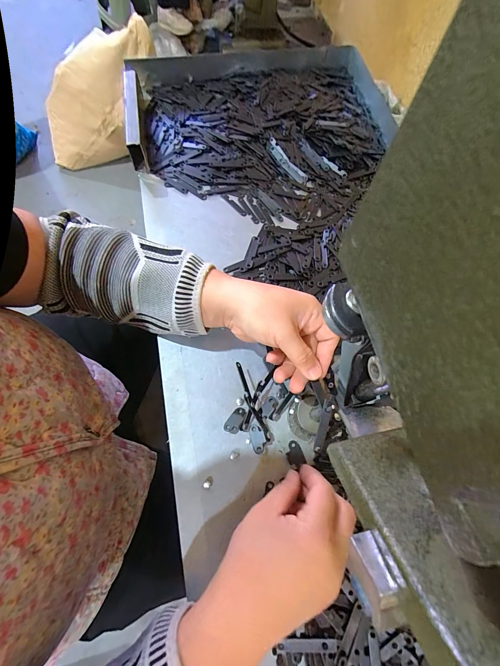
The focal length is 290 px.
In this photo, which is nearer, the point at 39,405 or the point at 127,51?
the point at 39,405

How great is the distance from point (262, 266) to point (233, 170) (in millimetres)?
172

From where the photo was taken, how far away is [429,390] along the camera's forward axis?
0.07m

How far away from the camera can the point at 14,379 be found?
0.22 m

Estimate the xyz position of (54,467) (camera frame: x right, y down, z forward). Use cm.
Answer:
(-15.7, 10.9, 23.4)

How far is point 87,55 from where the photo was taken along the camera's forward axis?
1.25 m

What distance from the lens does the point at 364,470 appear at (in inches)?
4.90

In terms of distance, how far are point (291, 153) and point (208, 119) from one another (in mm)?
144

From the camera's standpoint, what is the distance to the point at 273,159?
455 millimetres

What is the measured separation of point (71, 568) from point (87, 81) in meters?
1.72

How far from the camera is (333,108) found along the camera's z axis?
1.584 feet

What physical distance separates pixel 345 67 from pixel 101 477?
72.3 cm

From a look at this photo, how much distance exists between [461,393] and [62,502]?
0.918ft

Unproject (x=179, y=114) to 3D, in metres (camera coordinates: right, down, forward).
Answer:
(-0.113, -0.352, 0.486)

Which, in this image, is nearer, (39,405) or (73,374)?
(39,405)

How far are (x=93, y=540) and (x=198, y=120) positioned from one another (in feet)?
1.88

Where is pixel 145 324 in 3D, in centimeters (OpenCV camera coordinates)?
(-11.4, -0.8, 32.0)

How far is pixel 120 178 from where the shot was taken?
1487 millimetres

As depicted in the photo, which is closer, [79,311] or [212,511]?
[212,511]

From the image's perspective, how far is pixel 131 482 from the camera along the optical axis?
0.37m

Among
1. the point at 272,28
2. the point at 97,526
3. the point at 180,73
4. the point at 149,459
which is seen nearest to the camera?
the point at 97,526

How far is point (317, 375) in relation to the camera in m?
0.27

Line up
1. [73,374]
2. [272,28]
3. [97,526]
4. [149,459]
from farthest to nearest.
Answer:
[272,28] > [149,459] > [73,374] > [97,526]
